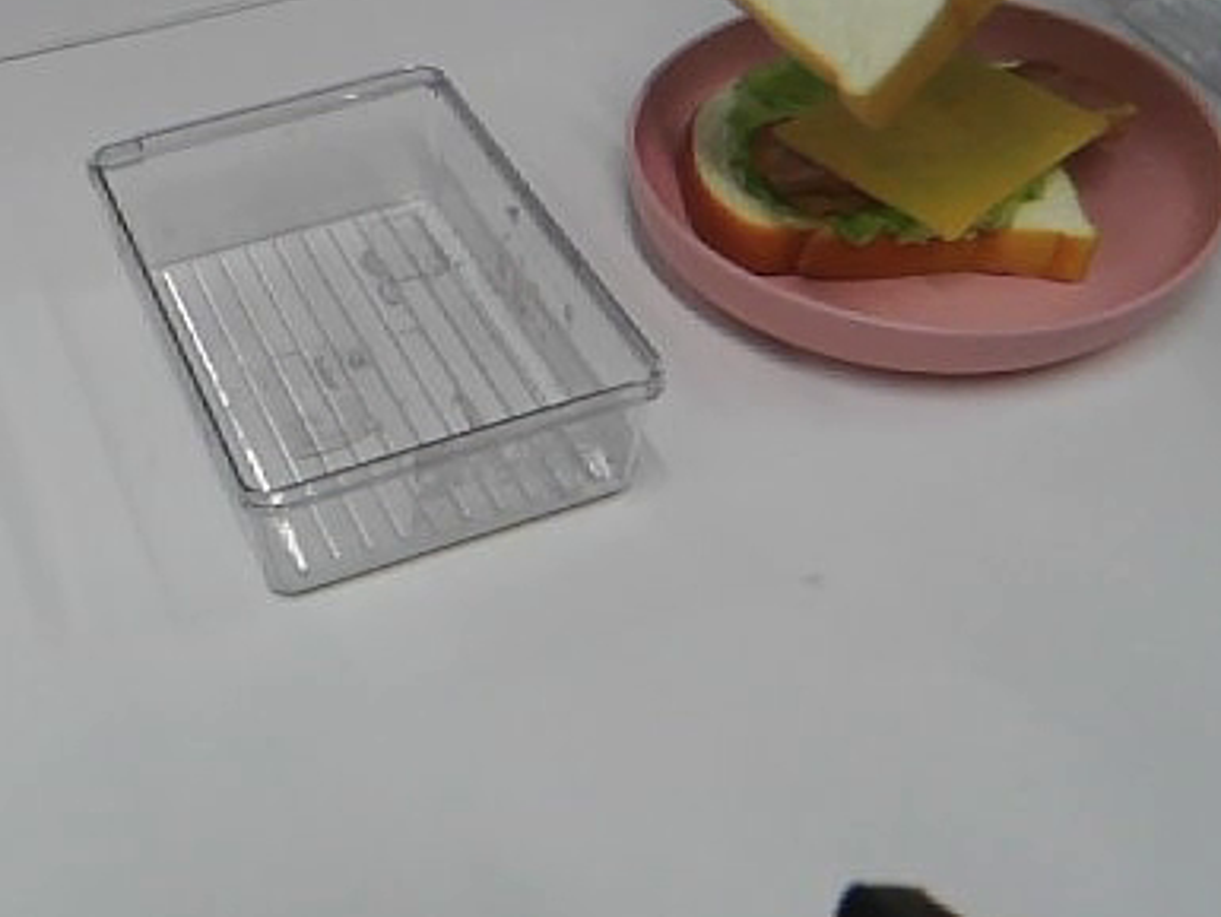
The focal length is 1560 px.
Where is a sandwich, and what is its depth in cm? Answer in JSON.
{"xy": [876, 153], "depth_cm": 55.3}
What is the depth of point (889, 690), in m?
0.442
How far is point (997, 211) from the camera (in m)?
0.543
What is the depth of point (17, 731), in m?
0.446
